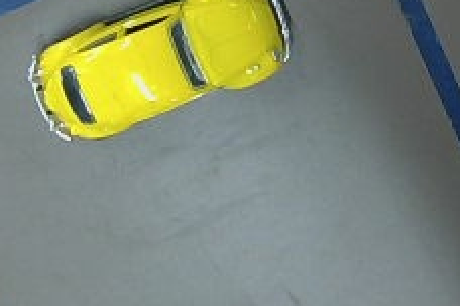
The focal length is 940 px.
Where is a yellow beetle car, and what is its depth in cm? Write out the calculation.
Position in the image: (128, 69)
Opposite edges: (37, 101), (286, 12)
Size in pixels = sqrt((286 - 37)**2 + (101 - 12)**2) = 264 px
Physical size ~ 11.5 cm
Distance from the camera = focal length * physical size / size in pixels = 940 * 11.5 / 264 = 40.9 cm
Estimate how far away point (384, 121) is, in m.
0.425
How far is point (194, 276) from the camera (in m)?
0.440
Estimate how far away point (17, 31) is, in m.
0.420
